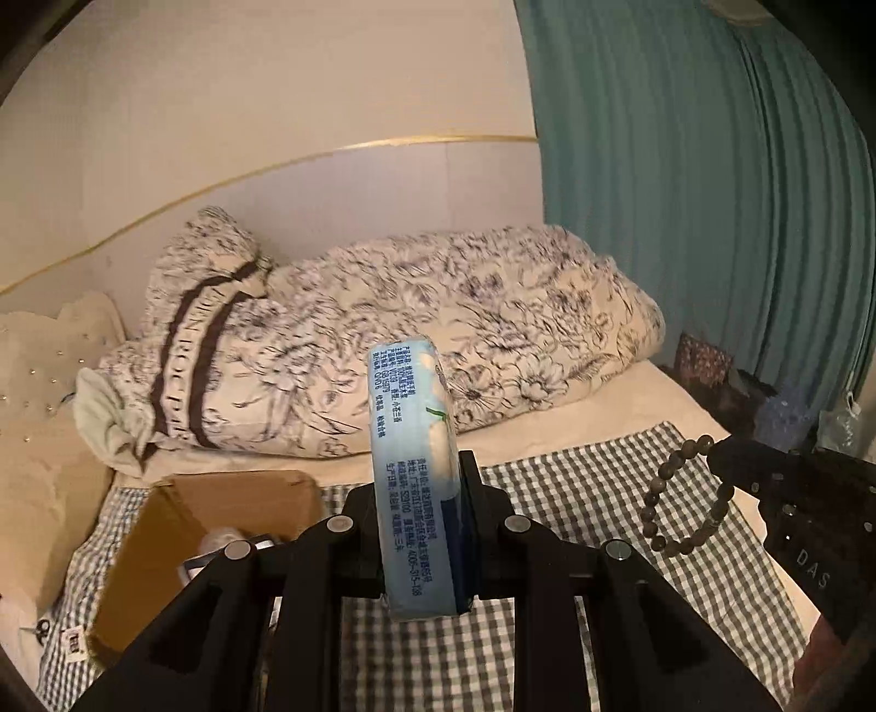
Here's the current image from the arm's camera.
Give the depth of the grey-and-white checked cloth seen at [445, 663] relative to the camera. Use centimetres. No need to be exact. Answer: It's about 25 centimetres away.
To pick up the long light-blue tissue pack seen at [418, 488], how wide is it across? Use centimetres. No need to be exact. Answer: Just about 2 centimetres.
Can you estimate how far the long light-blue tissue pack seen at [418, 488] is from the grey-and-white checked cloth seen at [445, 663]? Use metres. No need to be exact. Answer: Straight line: 0.32 metres.
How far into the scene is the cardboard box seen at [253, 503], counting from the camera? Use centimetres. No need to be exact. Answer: That's 33 centimetres.
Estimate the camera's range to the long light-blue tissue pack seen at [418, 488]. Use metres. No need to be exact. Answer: Its depth is about 0.07 metres.
